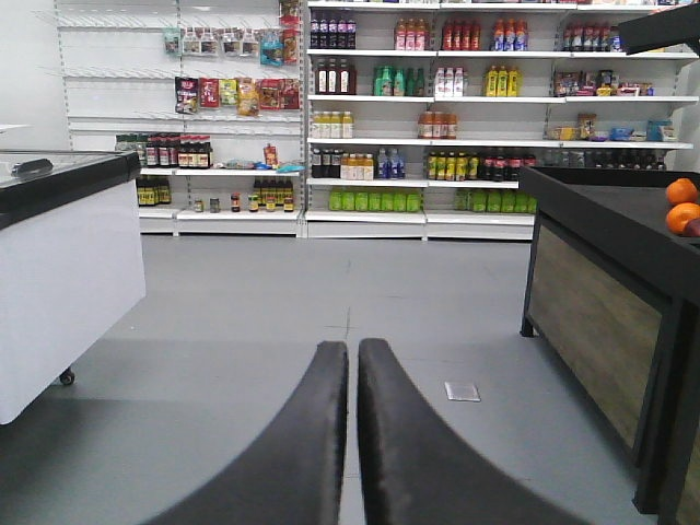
Looking at pixel [197, 381] and pixel [189, 147], the camera sits closer to pixel [197, 381].
The distance from the camera to pixel [645, 203] comes out to 1.63m.
The camera sees pixel [642, 394] at a depth of 1.42m.
